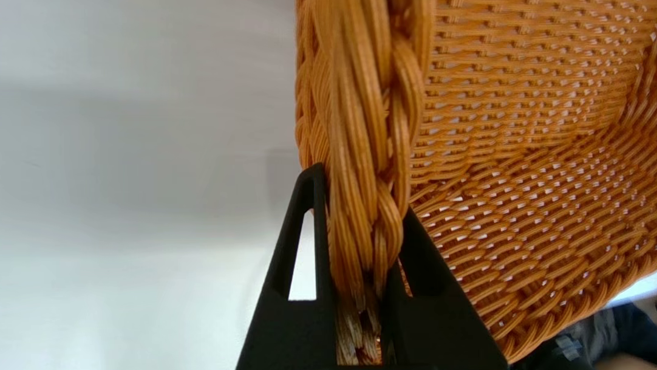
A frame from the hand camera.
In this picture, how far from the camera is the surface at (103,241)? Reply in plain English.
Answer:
20.3 cm, roughly.
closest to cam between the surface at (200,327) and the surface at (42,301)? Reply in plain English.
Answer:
The surface at (42,301) is nearer the lens.
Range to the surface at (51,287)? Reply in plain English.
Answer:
The depth is 20.1 cm.
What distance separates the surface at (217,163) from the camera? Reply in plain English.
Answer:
Its depth is about 21.3 cm.
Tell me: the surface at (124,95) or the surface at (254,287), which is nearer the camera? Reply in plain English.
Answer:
The surface at (124,95) is nearer.
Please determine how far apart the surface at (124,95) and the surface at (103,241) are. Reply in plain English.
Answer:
Straight line: 8.1 cm.
